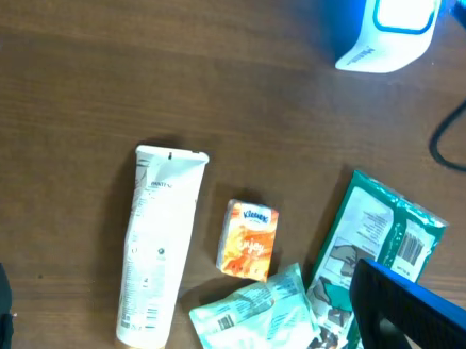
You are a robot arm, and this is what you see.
If the small orange carton located at (249, 232) were picked up and set down at the white tube, it would have traveled across the image to the left.
Sliding the white tube over to the small orange carton located at (249, 232) would move it in the image in this vertical direction: down.
